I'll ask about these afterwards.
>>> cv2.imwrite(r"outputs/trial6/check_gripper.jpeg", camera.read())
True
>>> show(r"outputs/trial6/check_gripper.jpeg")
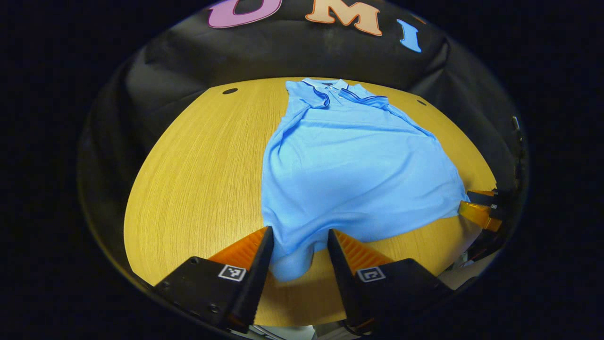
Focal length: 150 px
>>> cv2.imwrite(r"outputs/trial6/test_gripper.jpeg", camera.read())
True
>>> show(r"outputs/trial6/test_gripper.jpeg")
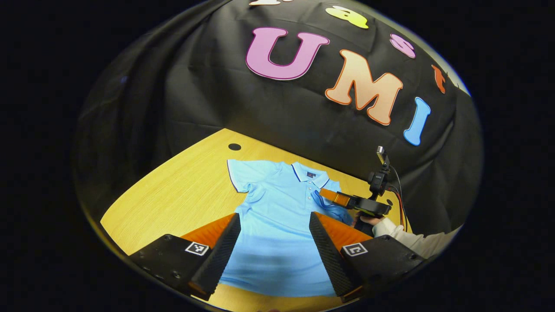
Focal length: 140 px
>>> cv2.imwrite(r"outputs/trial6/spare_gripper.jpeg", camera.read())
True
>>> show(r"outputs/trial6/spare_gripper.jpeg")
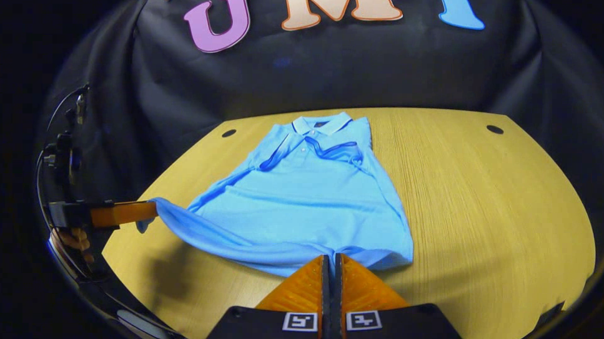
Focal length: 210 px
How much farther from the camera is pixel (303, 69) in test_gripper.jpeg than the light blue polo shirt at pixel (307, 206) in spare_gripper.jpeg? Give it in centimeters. 11.3
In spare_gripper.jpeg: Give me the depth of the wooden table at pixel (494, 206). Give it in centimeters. 18.6
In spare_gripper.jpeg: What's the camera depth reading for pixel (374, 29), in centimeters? 40.8
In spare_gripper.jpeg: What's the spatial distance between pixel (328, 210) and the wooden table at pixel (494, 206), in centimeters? 25.9
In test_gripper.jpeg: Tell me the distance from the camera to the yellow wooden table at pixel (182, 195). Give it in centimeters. 26.7
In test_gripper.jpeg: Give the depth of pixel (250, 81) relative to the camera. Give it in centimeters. 48.1
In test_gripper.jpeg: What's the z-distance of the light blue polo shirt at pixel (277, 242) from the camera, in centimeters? 24.5
